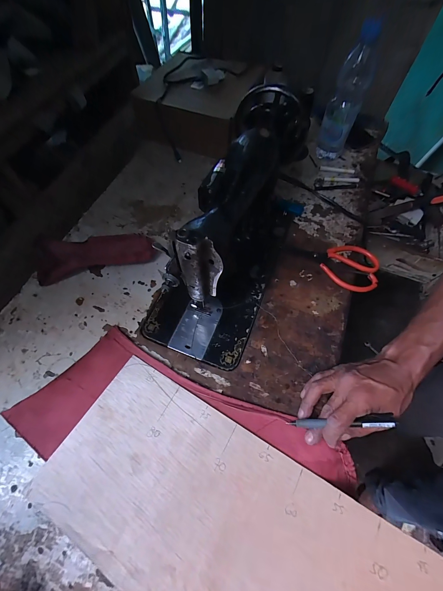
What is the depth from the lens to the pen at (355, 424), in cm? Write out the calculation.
Edge pixels: (287, 423), (396, 423)
Actual size across the line of sight ≈ 14.3 cm
Size in the image = 396 - 287 = 109 px
Focal length ≈ 250 px
Depth = focal length × actual size / size in the image = 250 × 14.3 / 109 = 32.8 cm
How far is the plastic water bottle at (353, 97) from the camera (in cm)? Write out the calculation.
Edge pixels: (378, 19), (322, 158)
Actual size across the line of sight ≈ 33.2 cm
Size in the image = √((378 - 322)² + (158 - 19)²) = 150 px
Depth = focal length × actual size / size in the image = 250 × 33.2 / 150 = 55.3 cm
